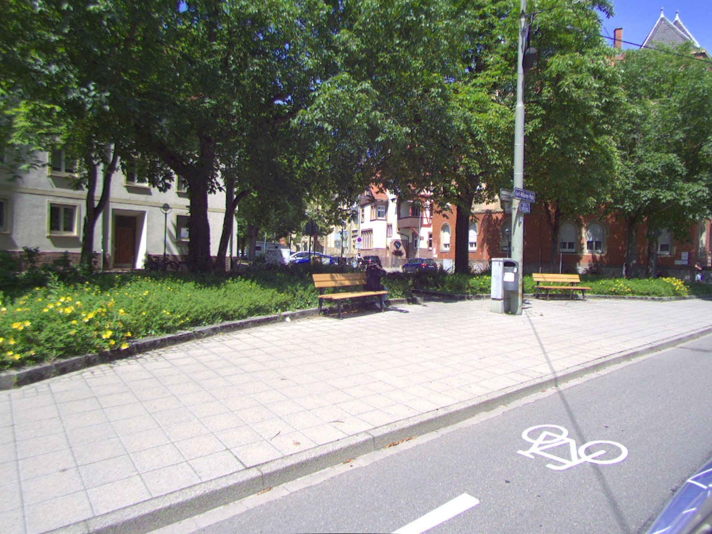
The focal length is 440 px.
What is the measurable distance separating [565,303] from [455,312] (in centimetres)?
526

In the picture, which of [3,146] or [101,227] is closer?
[3,146]

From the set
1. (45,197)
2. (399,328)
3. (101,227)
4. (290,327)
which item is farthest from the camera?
(101,227)

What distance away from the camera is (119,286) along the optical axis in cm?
756

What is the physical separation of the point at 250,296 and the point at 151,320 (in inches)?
86.7

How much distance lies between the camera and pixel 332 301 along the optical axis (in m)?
9.64

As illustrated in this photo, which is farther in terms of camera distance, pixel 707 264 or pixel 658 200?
pixel 707 264

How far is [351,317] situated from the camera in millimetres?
8809

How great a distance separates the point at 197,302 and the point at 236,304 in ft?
2.20

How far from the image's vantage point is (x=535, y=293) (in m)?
15.1

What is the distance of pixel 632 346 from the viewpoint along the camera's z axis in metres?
7.55

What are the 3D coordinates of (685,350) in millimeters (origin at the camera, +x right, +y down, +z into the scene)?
(5735, 1400, 7848)

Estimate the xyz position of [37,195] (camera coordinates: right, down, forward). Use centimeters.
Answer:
(-1601, -348, 2185)

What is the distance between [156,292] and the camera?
22.5 ft

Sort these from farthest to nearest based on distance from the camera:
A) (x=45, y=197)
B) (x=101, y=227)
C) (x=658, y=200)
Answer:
(x=101, y=227) → (x=45, y=197) → (x=658, y=200)

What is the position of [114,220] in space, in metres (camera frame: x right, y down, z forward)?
(-14.01, -2.60, 25.32)

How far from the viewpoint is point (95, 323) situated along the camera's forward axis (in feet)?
16.6

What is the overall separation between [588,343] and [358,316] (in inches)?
165

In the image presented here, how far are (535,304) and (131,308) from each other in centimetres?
1091

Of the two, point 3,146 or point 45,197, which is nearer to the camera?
point 3,146

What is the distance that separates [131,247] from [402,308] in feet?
70.7

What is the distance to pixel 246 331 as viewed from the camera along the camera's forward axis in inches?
270

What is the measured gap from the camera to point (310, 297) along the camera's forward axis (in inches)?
362
